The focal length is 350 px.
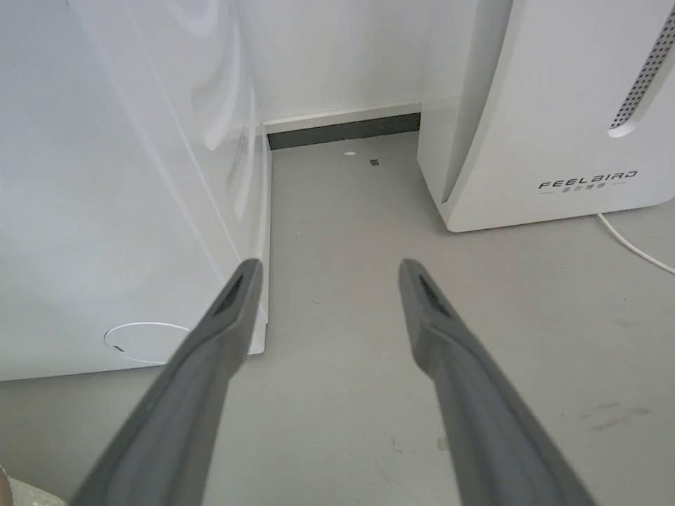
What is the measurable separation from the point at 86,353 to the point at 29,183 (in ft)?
0.866

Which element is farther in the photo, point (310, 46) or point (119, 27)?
point (310, 46)

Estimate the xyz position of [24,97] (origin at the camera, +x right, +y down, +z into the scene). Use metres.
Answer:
(-0.167, -0.083, 0.173)

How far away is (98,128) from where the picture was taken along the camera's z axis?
0.630 ft

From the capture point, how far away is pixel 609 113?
0.412m

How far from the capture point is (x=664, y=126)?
0.437 metres

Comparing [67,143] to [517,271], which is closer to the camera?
[67,143]

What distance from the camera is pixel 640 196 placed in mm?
557

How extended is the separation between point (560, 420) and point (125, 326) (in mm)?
496

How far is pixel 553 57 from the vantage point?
1.148 ft

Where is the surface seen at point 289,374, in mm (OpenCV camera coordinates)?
(-64, 162, 462)

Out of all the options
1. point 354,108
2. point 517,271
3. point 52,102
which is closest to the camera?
point 52,102

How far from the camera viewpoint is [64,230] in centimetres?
24.6

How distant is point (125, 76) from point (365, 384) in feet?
1.326

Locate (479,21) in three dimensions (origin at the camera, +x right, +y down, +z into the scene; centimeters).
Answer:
(14.9, -24.4, 36.3)

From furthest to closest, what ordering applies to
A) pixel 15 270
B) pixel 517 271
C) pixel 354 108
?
pixel 354 108 → pixel 517 271 → pixel 15 270

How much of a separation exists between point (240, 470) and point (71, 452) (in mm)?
220

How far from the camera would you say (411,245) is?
1.940ft

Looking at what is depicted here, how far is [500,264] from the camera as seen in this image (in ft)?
1.807

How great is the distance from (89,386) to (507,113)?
642 millimetres

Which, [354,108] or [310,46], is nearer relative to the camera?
[310,46]

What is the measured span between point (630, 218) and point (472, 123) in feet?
1.174

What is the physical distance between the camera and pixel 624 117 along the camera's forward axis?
1.366 ft
